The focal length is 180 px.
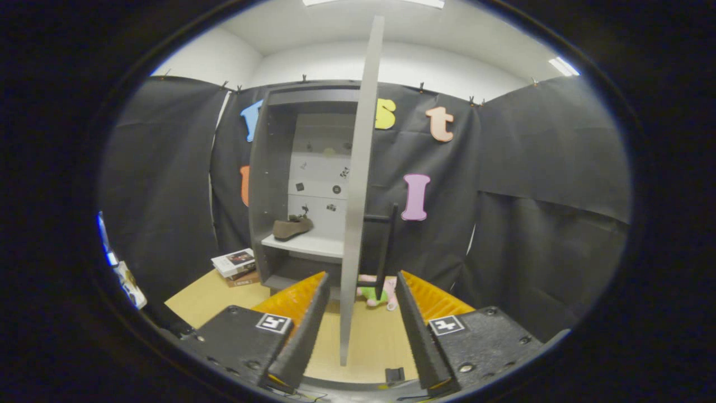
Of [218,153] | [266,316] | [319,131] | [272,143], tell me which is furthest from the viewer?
[218,153]

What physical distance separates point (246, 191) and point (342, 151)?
711mm

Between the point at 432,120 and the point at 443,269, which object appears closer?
the point at 432,120

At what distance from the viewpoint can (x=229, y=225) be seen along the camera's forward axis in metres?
1.01

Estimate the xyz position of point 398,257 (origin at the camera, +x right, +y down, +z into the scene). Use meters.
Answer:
(0.226, 0.360, 1.138)

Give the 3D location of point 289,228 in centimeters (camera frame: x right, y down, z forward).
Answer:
(-27.0, 8.1, 62.6)

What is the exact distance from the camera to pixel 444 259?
3.761 ft

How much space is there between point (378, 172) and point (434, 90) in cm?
81.2

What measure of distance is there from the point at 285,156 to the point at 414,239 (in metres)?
0.92

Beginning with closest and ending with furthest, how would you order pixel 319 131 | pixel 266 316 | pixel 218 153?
1. pixel 266 316
2. pixel 319 131
3. pixel 218 153

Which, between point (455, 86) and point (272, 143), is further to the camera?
point (455, 86)

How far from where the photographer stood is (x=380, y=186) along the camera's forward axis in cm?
104.3

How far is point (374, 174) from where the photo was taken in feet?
3.38

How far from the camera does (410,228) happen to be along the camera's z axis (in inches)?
43.32

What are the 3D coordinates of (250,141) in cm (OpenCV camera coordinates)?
(-75.8, -51.3, 97.9)

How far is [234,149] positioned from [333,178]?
2.723 feet

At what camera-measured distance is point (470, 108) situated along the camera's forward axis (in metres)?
0.96

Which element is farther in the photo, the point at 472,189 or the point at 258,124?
the point at 472,189

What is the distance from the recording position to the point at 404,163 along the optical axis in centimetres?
101.9

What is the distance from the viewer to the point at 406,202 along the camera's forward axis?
41.76 inches

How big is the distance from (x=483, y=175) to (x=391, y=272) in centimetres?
96.7

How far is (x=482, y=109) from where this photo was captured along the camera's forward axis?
0.92 m

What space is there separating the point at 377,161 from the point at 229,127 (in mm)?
1112
